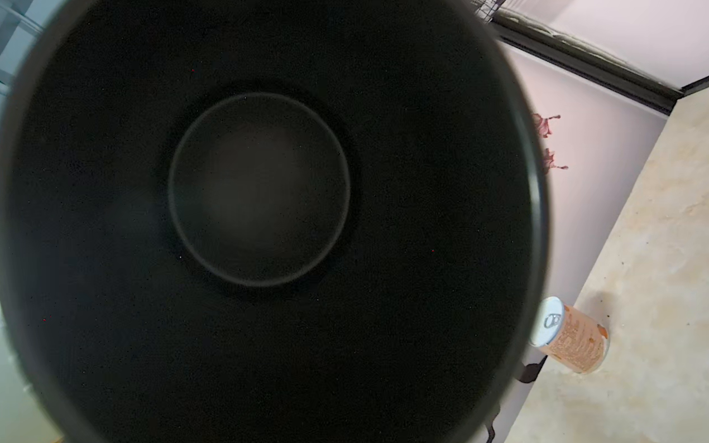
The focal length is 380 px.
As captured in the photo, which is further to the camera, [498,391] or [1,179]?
[498,391]

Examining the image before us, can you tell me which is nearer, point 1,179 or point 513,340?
point 1,179

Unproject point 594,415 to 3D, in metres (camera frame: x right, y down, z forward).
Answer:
(0.285, 0.218, 0.575)

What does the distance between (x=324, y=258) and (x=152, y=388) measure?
65 mm

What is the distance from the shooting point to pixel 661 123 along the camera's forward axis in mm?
791

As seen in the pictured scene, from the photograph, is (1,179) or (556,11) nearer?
(1,179)

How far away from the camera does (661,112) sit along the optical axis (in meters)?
0.783

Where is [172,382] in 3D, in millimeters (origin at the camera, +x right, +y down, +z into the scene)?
(-38, 31, 77)

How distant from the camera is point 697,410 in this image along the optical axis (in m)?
0.467

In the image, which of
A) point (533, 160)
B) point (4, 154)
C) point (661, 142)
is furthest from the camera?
point (661, 142)

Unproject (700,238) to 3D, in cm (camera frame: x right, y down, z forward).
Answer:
(40.7, 1.2, 55.9)

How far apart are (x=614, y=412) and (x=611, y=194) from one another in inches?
15.17

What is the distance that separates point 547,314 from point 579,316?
0.037 metres

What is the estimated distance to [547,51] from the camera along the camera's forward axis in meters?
0.773

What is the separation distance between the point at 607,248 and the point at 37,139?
2.612 feet

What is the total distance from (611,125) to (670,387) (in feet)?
1.525

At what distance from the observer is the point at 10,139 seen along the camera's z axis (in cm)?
4.4

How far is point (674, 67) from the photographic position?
0.719 metres

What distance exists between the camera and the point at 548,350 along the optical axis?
0.621 metres

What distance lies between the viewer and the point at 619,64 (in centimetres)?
76.5

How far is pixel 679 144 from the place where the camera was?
67.4cm

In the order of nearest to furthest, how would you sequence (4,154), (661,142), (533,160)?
(4,154), (533,160), (661,142)

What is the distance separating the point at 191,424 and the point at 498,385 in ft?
0.177
